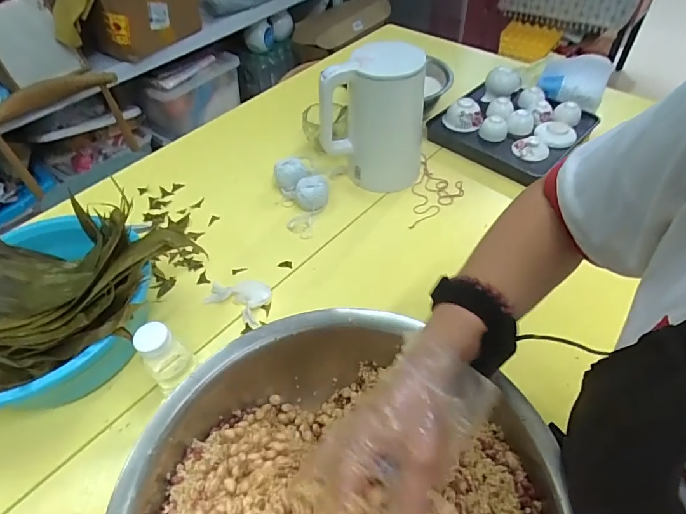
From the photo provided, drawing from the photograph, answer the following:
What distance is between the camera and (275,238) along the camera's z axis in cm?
78.0

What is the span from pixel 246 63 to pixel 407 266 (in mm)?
1248

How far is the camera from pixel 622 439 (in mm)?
230

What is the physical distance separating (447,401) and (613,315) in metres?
0.350

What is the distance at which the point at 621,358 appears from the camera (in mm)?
257

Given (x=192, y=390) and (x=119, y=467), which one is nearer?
(x=192, y=390)

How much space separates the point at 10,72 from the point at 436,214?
1367 mm

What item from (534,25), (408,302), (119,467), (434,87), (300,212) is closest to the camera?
(119,467)

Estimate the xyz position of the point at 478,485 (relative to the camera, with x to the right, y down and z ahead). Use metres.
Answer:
(0.124, 0.209, 0.392)

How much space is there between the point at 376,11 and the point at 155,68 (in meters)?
0.782

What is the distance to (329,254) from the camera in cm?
72.7

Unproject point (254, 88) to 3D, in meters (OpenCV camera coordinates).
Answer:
(-0.361, -0.686, 1.744)

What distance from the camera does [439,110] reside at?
0.912 m

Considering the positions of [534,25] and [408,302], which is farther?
[534,25]

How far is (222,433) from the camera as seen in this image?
0.474m

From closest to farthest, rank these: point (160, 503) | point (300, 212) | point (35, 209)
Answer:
point (160, 503) → point (300, 212) → point (35, 209)

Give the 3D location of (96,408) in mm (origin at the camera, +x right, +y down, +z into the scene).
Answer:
(-330, 204, 574)

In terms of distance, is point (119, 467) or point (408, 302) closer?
point (119, 467)

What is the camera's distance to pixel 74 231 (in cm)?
66.4

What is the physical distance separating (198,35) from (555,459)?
148.7 centimetres

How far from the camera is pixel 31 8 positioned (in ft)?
4.217

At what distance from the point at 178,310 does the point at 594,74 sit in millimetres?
955

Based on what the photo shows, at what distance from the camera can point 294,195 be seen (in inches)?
31.66
